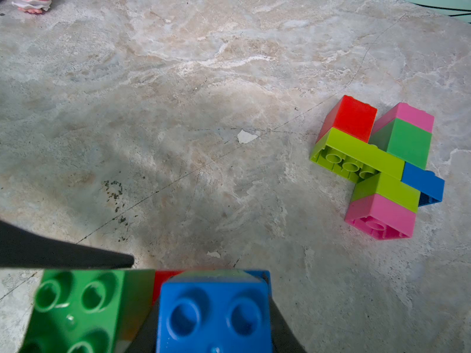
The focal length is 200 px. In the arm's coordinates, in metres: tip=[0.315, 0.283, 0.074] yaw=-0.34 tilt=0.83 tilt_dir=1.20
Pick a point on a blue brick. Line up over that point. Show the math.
Blue brick: at (213, 308)
Where the gripper would land: (210, 287)
Gap right in the picture ≈ 0.000 m
Gap up in the picture ≈ 0.001 m
Picture right, in the arm's axes = (cos(yaw), sin(yaw)) = (cos(-0.34), sin(-0.34)) = (0.943, -0.333)
Picture up, in the arm's axes = (-sin(yaw), cos(yaw)) = (0.333, 0.943)
Move = gap right * picture right + gap up * picture up = 0.000 * (0.943, -0.333) + 0.001 * (0.333, 0.943) = (0.000, 0.001) m
Target = tip + move = (0.315, 0.283) + (0.000, 0.001) = (0.315, 0.284) m
Distance to move = sqrt(0.000^2 + 0.001^2) = 0.001 m
Lined up already (within 0.02 m)? 0.001 < 0.02, so yes
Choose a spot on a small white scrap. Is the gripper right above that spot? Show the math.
Small white scrap: at (246, 137)
Where the gripper would land: (210, 287)
Gap right in the picture ≈ 0.040 m
Gap up in the picture ≈ 0.123 m
Picture right, in the arm's axes = (cos(yaw), sin(yaw)) = (cos(-0.34), sin(-0.34)) = (0.943, -0.333)
Picture up, in the arm's axes = (-sin(yaw), cos(yaw)) = (0.333, 0.943)
Move = gap right * picture right + gap up * picture up = 0.040 * (0.943, -0.333) + 0.123 * (0.333, 0.943) = (0.079, 0.103) m
Target = tip + move = (0.315, 0.283) + (0.079, 0.103) = (0.394, 0.386) m
Distance to move = sqrt(0.079^2 + 0.103^2) = 0.130 m
Lined up (within 0.02 m)? 0.130 >= 0.02, so no
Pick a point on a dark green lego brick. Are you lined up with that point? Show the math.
Dark green lego brick: at (401, 138)
Where the gripper would land: (210, 287)
Gap right in the picture ≈ 0.177 m
Gap up in the picture ≈ 0.109 m
Picture right, in the arm's axes = (cos(yaw), sin(yaw)) = (cos(-0.34), sin(-0.34)) = (0.943, -0.333)
Picture up, in the arm's axes = (-sin(yaw), cos(yaw)) = (0.333, 0.943)
Move = gap right * picture right + gap up * picture up = 0.177 * (0.943, -0.333) + 0.109 * (0.333, 0.943) = (0.203, 0.044) m
Target = tip + move = (0.315, 0.283) + (0.203, 0.044) = (0.518, 0.327) m
Distance to move = sqrt(0.203^2 + 0.044^2) = 0.208 m
Lined up (within 0.02 m)? 0.208 >= 0.02, so no
